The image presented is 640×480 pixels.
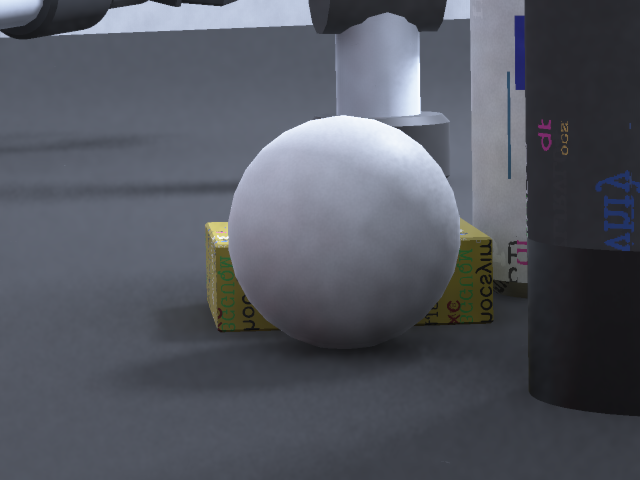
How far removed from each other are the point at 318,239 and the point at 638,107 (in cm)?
12.0

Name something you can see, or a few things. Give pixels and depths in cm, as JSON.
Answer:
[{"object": "ball", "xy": [344, 232], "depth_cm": 66.3}]

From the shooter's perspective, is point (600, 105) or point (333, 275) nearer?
point (600, 105)

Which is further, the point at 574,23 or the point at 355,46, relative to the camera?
the point at 355,46

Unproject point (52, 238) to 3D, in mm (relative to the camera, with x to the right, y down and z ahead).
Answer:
(-111, -1, 1010)

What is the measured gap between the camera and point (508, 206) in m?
0.792

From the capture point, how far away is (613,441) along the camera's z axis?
555 mm

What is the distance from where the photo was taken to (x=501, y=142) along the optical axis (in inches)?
31.17

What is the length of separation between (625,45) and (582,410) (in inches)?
3.54

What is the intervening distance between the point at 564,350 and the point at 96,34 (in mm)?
4062

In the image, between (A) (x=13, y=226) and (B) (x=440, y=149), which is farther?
(B) (x=440, y=149)

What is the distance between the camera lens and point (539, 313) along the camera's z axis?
0.606 metres

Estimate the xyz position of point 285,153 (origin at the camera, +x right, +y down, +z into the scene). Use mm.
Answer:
(-10, -24, 677)

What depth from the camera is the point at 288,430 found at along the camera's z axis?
1.888 ft

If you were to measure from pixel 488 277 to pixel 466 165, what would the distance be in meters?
0.609

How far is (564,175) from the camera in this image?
0.591 m

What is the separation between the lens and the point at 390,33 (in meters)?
1.219

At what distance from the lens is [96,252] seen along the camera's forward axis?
95.6 centimetres
